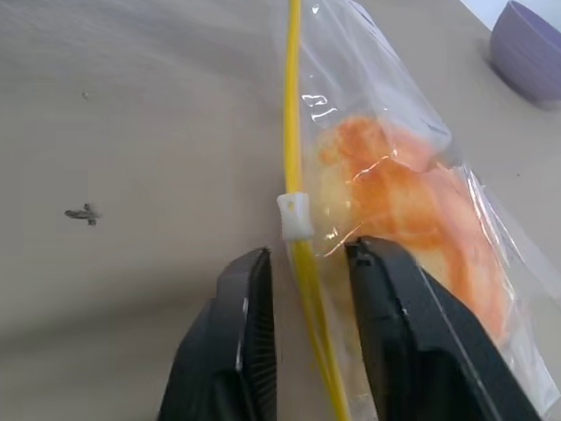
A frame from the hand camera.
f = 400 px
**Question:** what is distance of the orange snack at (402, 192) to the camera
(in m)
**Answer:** It's roughly 0.113m from the lens.

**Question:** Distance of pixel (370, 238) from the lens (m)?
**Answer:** 0.092m, roughly.

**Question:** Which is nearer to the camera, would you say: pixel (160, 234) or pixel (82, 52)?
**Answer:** Looks like pixel (160, 234).

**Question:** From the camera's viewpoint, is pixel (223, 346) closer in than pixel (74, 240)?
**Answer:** yes

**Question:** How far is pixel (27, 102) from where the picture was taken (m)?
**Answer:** Its depth is about 0.122m.

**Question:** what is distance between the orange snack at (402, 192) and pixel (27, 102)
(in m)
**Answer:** About 0.117m, straight-line.

